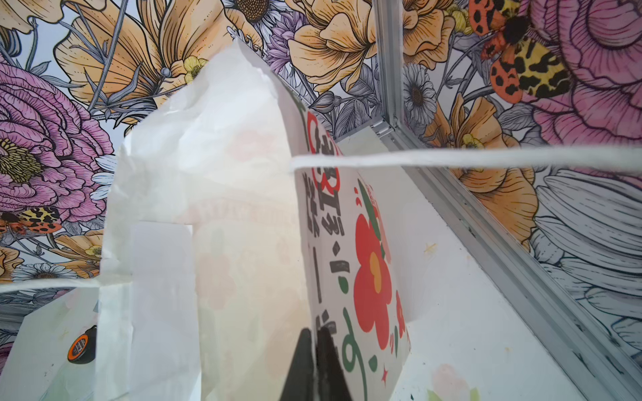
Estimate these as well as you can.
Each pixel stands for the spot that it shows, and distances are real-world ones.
Euclidean distance point x=81, y=136 to point x=528, y=369: 29.9 inches.
camera depth of point x=421, y=321: 12.9 inches.
distance from camera to point x=562, y=361: 10.4 inches.
dist point x=360, y=70 to point x=421, y=321: 18.5 inches.
true distance point x=81, y=103 to point x=562, y=361: 30.3 inches.
point x=528, y=369 depth (from camera): 10.6 inches.
